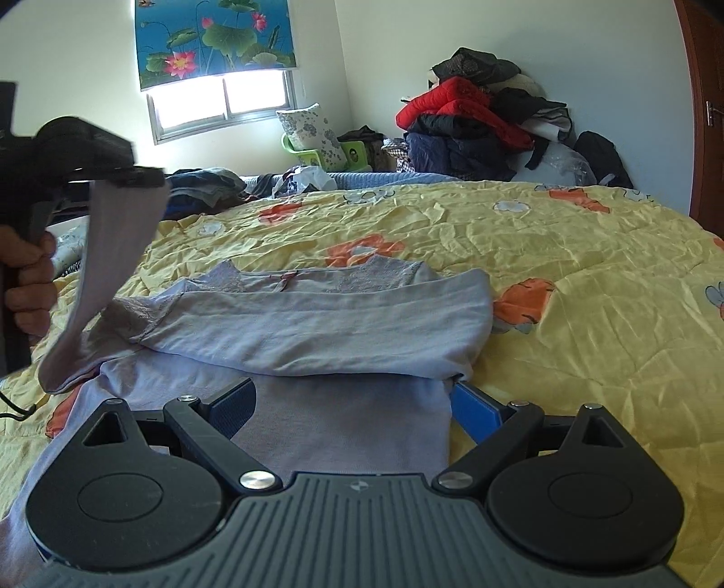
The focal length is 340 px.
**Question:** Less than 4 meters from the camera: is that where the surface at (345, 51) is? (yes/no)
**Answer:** yes

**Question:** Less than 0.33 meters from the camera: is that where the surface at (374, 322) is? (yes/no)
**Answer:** yes

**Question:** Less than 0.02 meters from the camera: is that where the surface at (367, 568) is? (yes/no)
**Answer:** no

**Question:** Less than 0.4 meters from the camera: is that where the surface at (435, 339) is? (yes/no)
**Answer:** yes

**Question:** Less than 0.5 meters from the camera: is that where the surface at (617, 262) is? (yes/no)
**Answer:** yes

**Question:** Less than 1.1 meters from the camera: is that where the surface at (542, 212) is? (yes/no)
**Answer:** yes

